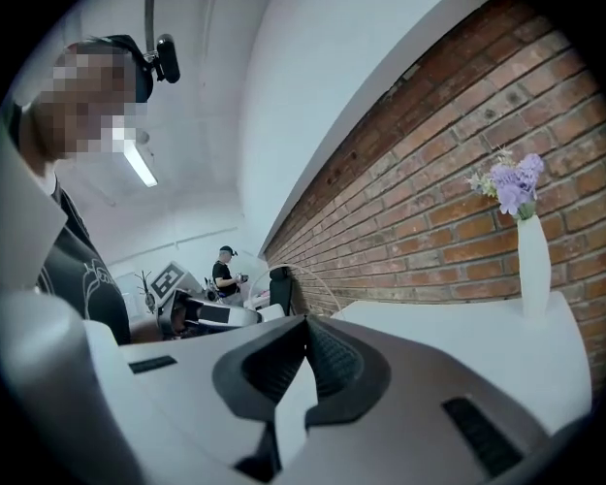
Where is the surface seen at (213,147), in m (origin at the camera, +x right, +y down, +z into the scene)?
(-1.461, -1.551, 1.951)

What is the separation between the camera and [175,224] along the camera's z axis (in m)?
2.410

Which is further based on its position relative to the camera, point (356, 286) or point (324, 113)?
point (356, 286)

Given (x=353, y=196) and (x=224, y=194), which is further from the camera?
(x=224, y=194)

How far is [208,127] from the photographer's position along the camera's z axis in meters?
1.573

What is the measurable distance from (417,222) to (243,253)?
2893 mm

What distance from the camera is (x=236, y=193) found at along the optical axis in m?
3.039

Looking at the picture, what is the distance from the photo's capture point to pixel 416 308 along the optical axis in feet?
1.351

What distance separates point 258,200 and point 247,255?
161.9 cm

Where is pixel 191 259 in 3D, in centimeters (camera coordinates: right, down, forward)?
(-214.0, 31.9, 241.6)

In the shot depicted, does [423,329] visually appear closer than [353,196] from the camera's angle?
Yes

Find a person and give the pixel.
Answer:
[226,275]

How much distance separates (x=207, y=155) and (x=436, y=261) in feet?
10.018

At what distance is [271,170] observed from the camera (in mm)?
1003

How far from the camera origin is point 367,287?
655mm

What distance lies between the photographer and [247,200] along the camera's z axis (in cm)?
211.7

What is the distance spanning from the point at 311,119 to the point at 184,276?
661 mm

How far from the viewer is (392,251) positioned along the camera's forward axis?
505 mm
